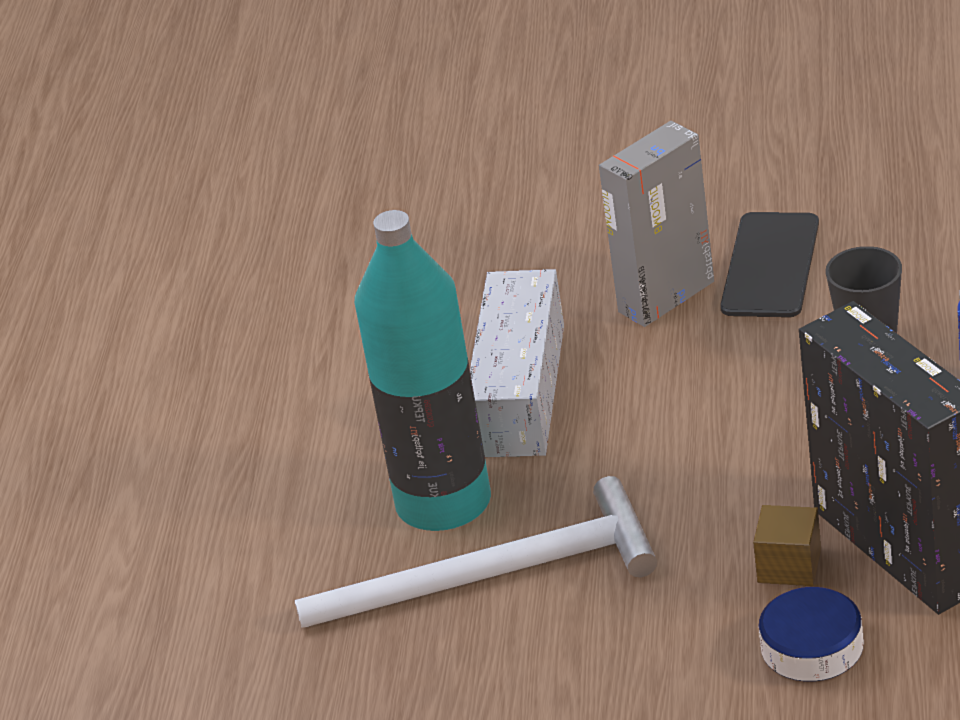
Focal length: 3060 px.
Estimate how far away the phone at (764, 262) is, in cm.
309.9
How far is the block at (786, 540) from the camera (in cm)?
262.8
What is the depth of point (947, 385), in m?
2.47
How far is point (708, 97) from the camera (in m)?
3.22
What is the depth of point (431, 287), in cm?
259.2
